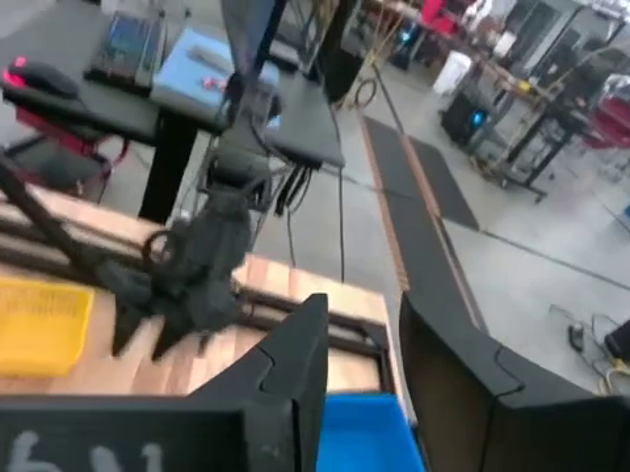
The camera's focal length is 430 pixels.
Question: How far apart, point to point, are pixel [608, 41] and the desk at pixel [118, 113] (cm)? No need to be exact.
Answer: 552 centimeters

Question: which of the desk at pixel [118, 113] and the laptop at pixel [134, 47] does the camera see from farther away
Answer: the laptop

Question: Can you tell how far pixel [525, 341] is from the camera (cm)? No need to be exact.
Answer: 256 centimeters

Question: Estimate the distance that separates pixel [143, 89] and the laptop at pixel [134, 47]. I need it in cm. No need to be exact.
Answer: 18 centimeters

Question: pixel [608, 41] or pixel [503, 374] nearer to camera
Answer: pixel [503, 374]

